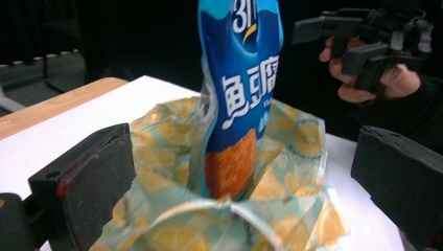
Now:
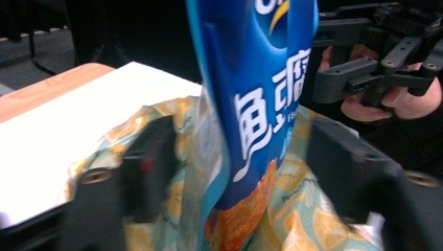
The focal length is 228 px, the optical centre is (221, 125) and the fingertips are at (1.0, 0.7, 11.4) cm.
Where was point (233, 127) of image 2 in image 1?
[221, 94]
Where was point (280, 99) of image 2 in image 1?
[254, 86]
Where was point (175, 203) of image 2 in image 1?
[182, 177]
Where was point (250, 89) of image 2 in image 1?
[232, 75]
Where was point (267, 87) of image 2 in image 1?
[244, 76]
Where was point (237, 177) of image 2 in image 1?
[224, 126]
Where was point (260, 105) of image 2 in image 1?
[239, 86]
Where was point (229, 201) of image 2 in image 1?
[220, 144]
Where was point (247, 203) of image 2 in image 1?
[233, 152]
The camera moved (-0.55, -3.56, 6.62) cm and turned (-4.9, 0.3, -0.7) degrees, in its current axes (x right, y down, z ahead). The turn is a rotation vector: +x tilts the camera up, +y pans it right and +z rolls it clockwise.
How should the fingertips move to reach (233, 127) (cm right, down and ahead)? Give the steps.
In image 1: (221, 94)
Lens distortion: small
With the camera's turn undone = (221, 94) rotated by (4.9, -0.3, 0.7) degrees = (220, 74)
Shift in y = 74 - 127 = -53 px
Pixels from centre = 74 - 125 = -51 px
Depth = (focal length * move down - pixels from centre * move ahead) / shift = (228 * (-3.56) - (-51) * 6.62) / (-53) = (-811.68 - (-337.62)) / (-53) = -474.06 / (-53) = 8.9 cm
Right of the camera = (x - centre x) * depth / focal length = (233 - 221) * 8.9 / 228 = 0.5 cm
Down from the camera = (y - centre y) * depth / focal length = (127 - 125) * 8.9 / 228 = 0.1 cm
Offset = (right, down, depth) - fingertips = (0.5, 0.1, 8.9) - (1.0, 0.7, 11.4) = (-0.5, -0.6, -2.5) cm
Would the fingertips close on that exact spot? maybe
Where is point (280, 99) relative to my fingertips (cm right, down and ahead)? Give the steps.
In image 1: (254, 86)
Lens distortion: small
With the camera's turn undone = (254, 86) rotated by (4.9, -0.3, 0.7) degrees = (254, 66)
Shift in y = 66 - 99 = -33 px
Pixels from centre = 66 - 125 = -59 px
Depth = (focal length * move down - pixels from centre * move ahead) / shift = (228 * (-3.56) - (-59) * 6.62) / (-33) = (-811.68 - (-390.58)) / (-33) = -421.1 / (-33) = 12.8 cm
Right of the camera = (x - centre x) * depth / focal length = (280 - 221) * 12.8 / 228 = 3.3 cm
Down from the camera = (y - centre y) * depth / focal length = (99 - 125) * 12.8 / 228 = -1.5 cm
Offset = (right, down, depth) - fingertips = (3.3, -1.5, 12.8) - (1.0, 0.7, 11.4) = (2.3, -2.2, 1.4) cm
Would the fingertips close on that exact spot? no
